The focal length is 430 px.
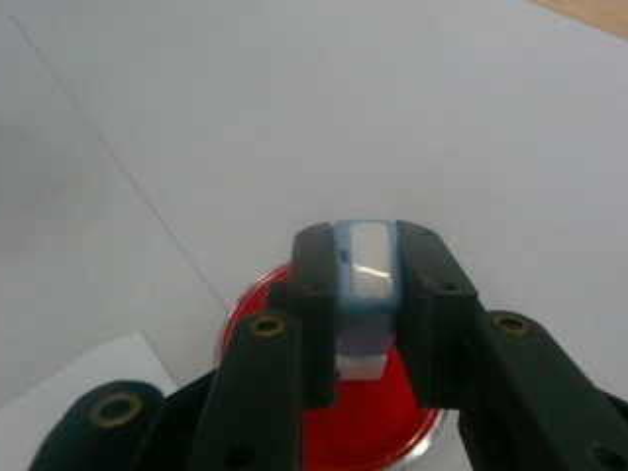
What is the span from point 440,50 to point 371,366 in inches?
9.15

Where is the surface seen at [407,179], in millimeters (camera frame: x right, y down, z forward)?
(45, -27, 206)

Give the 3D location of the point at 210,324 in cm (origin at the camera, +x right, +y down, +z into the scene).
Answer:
(-4.0, 3.5, 16.6)

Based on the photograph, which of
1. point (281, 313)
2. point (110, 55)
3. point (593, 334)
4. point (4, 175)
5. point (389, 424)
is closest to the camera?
point (281, 313)

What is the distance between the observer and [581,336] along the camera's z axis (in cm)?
15.6

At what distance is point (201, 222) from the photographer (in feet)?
0.645

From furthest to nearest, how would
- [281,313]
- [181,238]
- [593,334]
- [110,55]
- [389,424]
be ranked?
1. [110,55]
2. [181,238]
3. [593,334]
4. [389,424]
5. [281,313]

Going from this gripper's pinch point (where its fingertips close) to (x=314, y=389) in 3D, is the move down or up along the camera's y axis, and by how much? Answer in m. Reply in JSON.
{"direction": "down", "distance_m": 0.022}

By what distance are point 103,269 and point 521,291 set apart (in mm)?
173

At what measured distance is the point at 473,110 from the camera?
9.20 inches

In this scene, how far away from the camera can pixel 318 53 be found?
27.2cm

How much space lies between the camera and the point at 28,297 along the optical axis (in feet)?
0.582

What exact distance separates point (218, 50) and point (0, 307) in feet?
0.637

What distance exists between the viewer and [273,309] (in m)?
0.082

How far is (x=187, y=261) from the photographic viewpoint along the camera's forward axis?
184mm

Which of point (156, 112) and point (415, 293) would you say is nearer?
point (415, 293)

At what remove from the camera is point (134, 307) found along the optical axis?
17.3 centimetres

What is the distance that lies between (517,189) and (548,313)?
6.4 cm

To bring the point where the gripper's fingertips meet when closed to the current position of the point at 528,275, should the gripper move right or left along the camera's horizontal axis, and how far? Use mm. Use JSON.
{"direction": "right", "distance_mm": 76}

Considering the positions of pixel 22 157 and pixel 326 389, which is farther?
pixel 22 157

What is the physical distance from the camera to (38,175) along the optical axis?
21.9cm

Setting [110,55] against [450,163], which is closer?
[450,163]

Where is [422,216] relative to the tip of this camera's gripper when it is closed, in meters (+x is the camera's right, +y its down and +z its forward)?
(0.038, -0.015, 0.080)

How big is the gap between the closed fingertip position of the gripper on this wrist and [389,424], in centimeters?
5.6

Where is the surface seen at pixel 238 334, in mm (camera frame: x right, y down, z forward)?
(-12, 16, 69)

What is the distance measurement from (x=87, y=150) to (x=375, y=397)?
0.639ft
